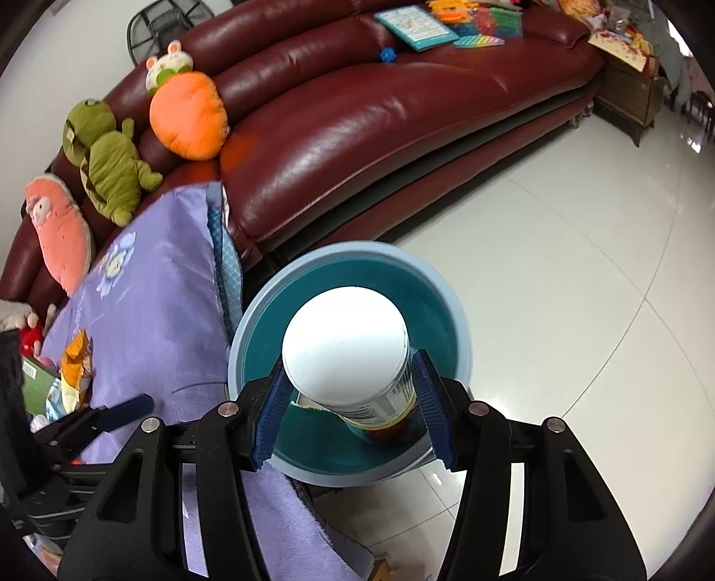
Q1. What's the distance between the spot at pixel x=202, y=179 and the spot at pixel x=159, y=408? I need it in cm.
A1. 58.4 centimetres

Q2. Not the pixel distance, the real one: how far is the spot at pixel x=486, y=470 from the spot at pixel x=493, y=223? I need it in cm.
A2. 80.5 centimetres

Q3. Does the gap between the lens and the spot at pixel x=493, y=223 exceed 40 centimetres? Return a boolean.
A3. true

